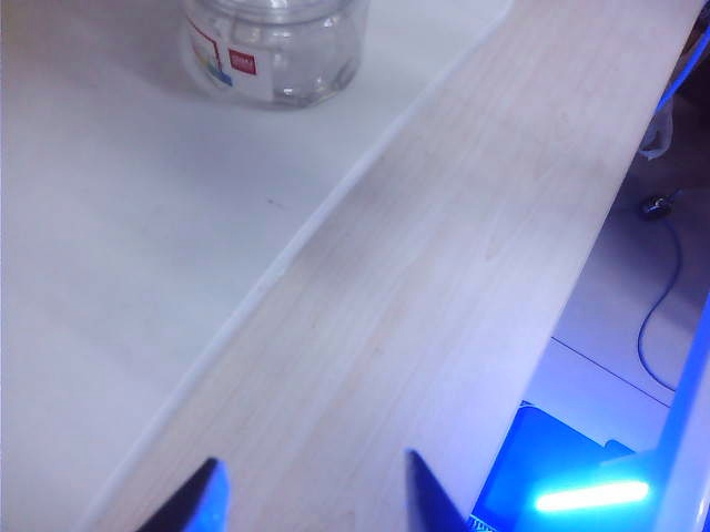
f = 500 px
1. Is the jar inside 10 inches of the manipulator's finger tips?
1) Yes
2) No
1
